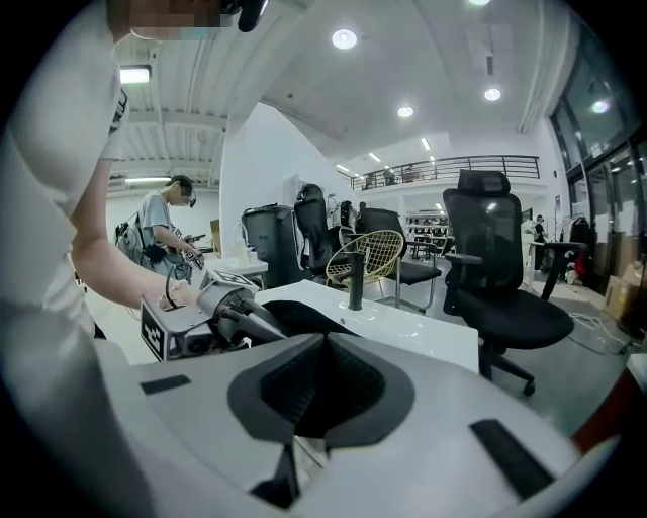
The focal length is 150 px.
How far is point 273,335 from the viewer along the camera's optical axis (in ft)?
0.493

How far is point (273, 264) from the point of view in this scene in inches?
66.97

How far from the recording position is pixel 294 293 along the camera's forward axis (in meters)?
0.636

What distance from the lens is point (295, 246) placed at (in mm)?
1930

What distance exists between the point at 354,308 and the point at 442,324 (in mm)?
261

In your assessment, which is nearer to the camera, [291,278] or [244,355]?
[244,355]

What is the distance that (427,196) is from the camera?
14.921 feet

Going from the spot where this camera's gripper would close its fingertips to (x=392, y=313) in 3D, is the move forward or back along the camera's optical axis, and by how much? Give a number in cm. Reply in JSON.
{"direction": "forward", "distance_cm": 31.9}

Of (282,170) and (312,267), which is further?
(282,170)

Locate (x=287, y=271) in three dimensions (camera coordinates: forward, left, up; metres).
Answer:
(1.871, 0.482, -0.156)

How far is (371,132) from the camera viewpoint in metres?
4.409

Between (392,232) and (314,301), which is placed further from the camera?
(392,232)

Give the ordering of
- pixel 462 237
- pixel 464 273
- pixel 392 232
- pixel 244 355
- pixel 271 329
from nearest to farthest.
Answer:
pixel 244 355 < pixel 271 329 < pixel 464 273 < pixel 462 237 < pixel 392 232

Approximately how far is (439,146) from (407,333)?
6578 mm

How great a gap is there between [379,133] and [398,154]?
1.089 metres

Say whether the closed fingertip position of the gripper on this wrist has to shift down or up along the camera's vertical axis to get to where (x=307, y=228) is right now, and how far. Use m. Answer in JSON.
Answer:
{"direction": "up", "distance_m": 0.359}

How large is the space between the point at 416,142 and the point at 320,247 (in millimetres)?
5932

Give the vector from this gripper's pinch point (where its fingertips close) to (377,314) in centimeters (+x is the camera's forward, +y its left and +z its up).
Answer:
(32.9, -16.3, -11.4)

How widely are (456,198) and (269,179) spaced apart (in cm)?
287.4

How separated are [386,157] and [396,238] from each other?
5.976 meters

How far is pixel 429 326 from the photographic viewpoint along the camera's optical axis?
34.0 cm

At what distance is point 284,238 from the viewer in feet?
5.903

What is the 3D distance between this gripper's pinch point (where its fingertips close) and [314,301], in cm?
46.2

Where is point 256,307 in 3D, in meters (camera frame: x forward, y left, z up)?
(0.176, 0.087, -0.060)

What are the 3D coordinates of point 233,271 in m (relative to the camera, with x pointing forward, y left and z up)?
(1.002, 0.673, -0.090)

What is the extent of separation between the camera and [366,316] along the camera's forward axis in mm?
435

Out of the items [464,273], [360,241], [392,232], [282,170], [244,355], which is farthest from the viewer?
[282,170]
